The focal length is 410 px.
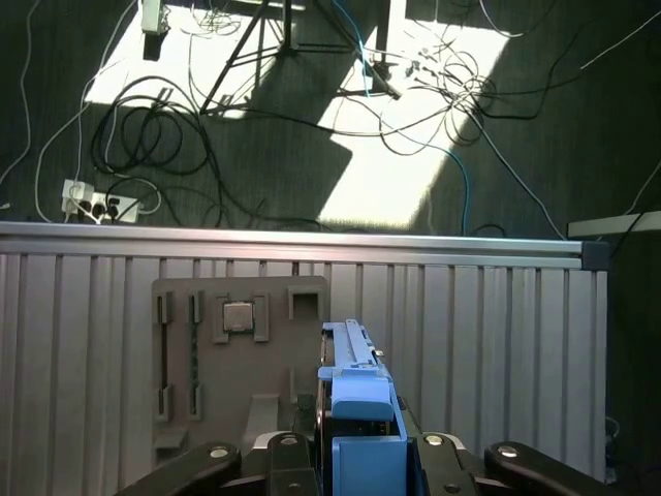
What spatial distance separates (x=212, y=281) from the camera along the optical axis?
48.8cm

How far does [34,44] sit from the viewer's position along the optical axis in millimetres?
1290

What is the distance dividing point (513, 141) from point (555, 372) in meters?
1.104

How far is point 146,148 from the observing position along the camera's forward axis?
1.311 m

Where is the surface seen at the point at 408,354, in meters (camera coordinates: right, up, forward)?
(0.099, -0.129, 0.518)

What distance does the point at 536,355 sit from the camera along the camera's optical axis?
535 millimetres

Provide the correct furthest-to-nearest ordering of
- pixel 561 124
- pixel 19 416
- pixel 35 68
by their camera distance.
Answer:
pixel 561 124, pixel 35 68, pixel 19 416

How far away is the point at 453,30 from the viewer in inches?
55.64

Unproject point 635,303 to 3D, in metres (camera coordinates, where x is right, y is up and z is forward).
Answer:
(1.116, -0.182, 1.477)

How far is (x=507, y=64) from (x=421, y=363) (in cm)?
131.6

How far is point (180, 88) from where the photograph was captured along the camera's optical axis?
132.5 cm

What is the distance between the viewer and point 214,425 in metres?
0.483

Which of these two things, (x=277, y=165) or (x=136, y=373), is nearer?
(x=136, y=373)

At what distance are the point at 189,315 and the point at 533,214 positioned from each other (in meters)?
1.322

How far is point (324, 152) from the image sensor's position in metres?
1.370

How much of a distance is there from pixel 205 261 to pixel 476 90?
127.6cm

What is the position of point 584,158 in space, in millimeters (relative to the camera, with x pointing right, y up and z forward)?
(908, 339, 1449)

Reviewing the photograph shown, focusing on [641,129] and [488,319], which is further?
[641,129]

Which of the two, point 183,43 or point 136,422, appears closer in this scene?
point 136,422

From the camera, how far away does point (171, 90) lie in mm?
1323

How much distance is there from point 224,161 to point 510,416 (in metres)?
1.118

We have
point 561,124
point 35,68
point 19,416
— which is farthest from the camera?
point 561,124

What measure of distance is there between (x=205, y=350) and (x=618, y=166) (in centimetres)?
159.6
